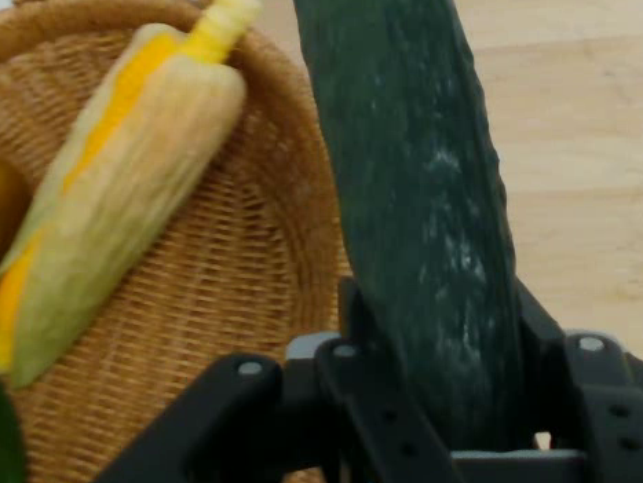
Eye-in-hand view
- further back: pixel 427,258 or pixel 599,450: Pixel 427,258.
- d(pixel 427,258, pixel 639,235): 228 millimeters.
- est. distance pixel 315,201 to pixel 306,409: 234 millimeters.
